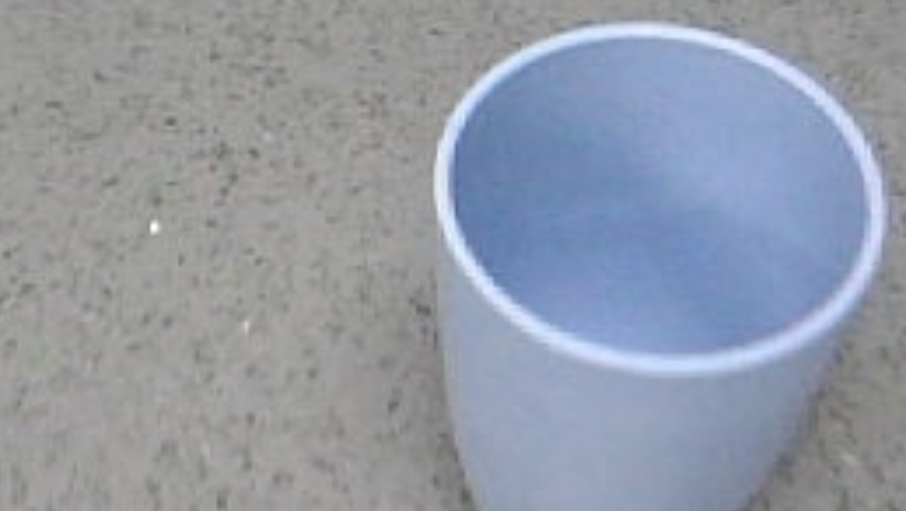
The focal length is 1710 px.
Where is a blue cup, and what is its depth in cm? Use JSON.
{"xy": [659, 197], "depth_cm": 35.0}
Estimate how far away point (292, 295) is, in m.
0.417
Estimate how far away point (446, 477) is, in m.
0.388
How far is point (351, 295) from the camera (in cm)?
41.8
